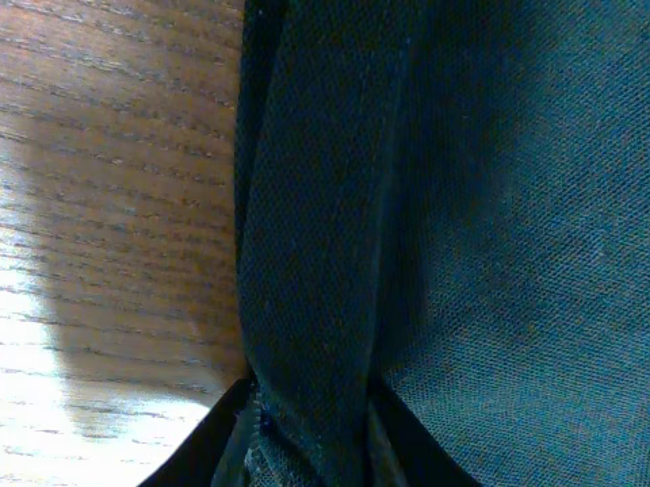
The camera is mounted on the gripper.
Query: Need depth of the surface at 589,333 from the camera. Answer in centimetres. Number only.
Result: 10.1
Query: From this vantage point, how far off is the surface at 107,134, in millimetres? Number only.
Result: 72
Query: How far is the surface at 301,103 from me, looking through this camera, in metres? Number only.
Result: 0.077
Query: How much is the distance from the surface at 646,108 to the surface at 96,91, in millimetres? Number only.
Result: 103
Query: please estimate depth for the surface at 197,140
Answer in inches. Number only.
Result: 3.0
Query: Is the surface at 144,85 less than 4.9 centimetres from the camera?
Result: no
